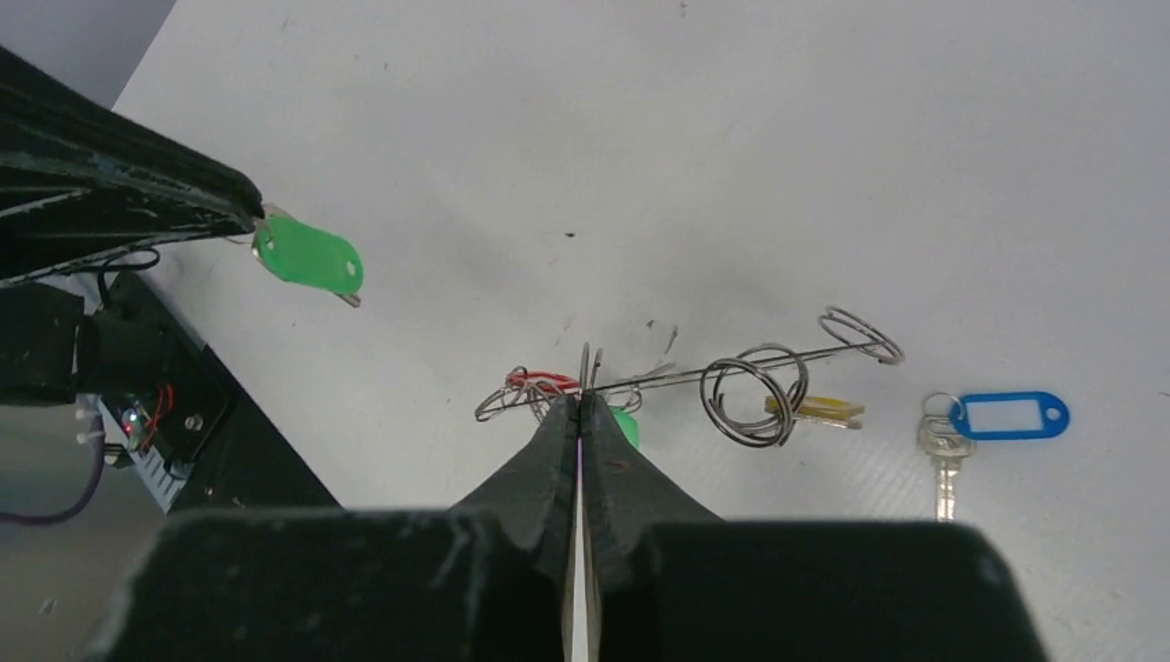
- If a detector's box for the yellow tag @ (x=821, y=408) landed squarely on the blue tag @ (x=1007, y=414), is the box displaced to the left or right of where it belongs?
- Right.
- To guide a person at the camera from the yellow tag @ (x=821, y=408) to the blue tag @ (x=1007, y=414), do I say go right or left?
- Right.
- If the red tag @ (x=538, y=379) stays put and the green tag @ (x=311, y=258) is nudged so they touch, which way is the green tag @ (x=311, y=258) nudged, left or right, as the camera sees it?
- Right.
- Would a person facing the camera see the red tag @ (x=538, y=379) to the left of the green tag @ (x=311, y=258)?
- Yes.
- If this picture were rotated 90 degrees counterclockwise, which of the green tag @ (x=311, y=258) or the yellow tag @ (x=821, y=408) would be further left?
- The green tag.
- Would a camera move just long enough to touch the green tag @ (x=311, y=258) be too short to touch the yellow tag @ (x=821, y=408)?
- Yes.
